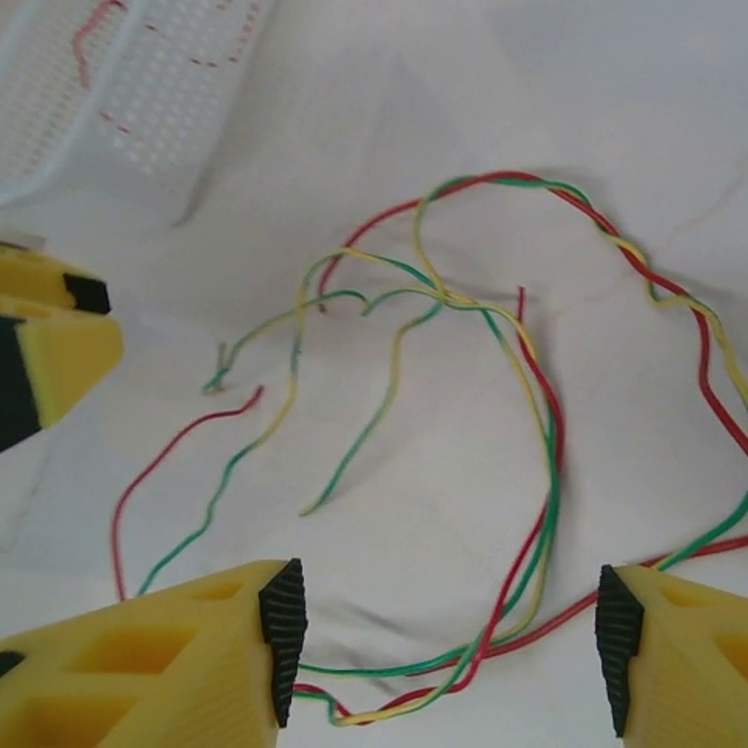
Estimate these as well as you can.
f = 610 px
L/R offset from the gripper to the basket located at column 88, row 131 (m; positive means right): -0.217
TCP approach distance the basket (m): 0.320
